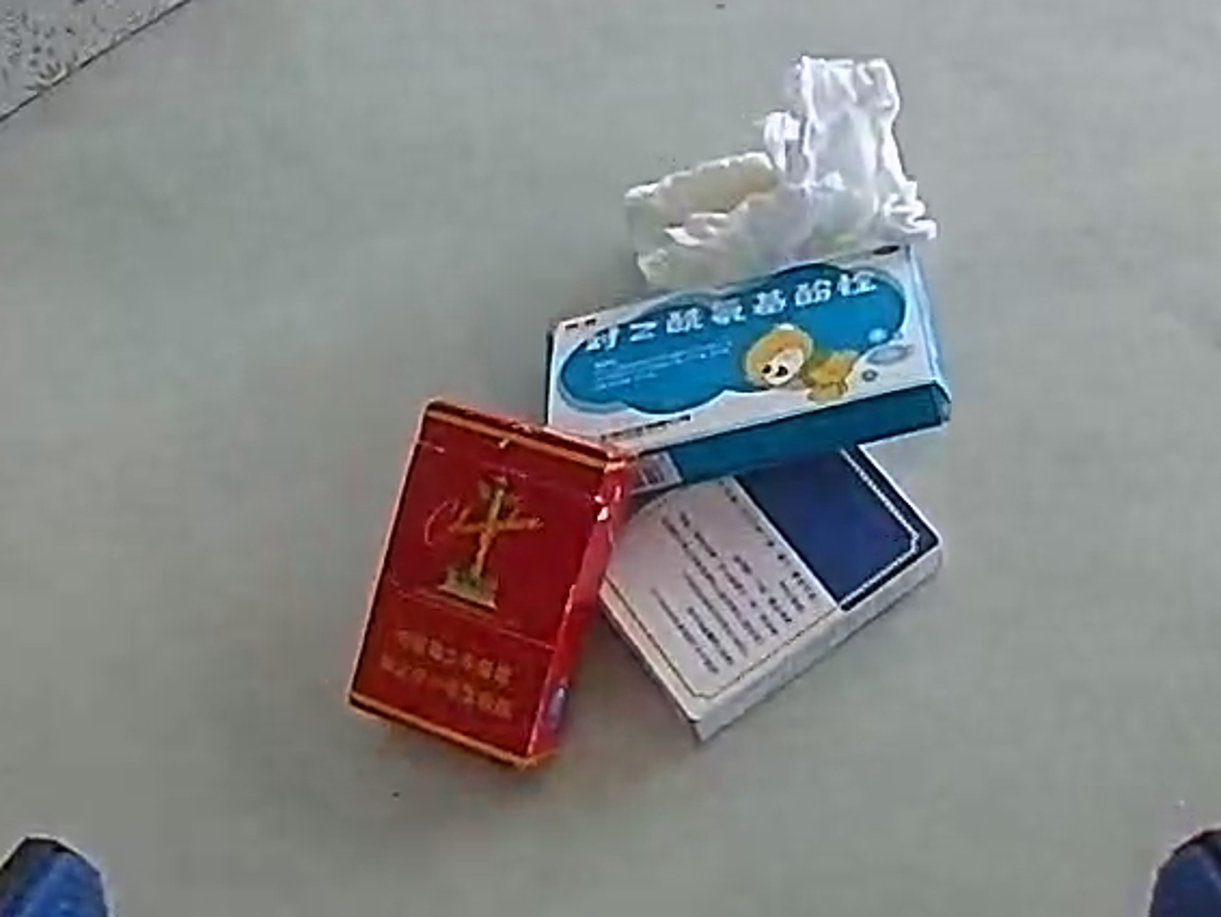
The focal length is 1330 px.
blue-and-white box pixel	(773, 592)
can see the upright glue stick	false
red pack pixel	(484, 579)
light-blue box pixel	(753, 359)
